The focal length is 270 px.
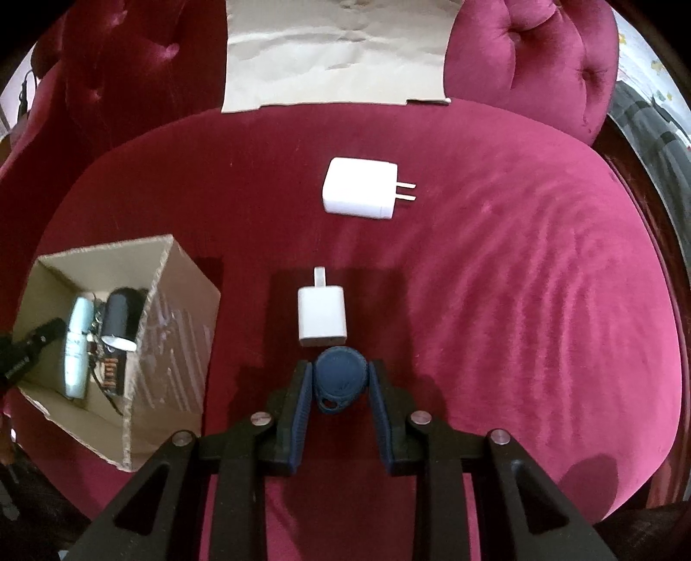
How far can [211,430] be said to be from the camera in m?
0.14

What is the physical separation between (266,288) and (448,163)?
202 millimetres

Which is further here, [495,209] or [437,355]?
[495,209]

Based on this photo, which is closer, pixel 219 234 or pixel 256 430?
pixel 256 430

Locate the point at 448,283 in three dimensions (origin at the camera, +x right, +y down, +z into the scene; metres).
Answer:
(0.074, -0.010, 0.174)

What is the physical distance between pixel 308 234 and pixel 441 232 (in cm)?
10.1

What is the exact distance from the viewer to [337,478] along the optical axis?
13.1 cm

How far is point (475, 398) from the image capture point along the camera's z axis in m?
0.14

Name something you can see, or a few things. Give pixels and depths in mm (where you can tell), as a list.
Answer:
- brown paper sheet (337, 52)
- small white charger (321, 316): 145 mm
- red velvet seat (518, 279): 173 mm
- blue fob (339, 378): 117 mm
- box (181, 319): 125 mm

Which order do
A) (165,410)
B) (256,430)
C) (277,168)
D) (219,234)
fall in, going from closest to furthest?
(256,430), (165,410), (219,234), (277,168)

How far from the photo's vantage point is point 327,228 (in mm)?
192

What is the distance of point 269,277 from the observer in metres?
0.18

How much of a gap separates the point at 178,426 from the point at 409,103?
39.7cm

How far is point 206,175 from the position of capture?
0.732ft

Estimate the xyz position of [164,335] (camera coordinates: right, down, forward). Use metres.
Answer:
(-0.087, 0.018, 0.108)

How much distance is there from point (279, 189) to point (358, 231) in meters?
0.08

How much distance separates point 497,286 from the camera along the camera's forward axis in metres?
0.17

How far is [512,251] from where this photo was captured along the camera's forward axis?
182 mm
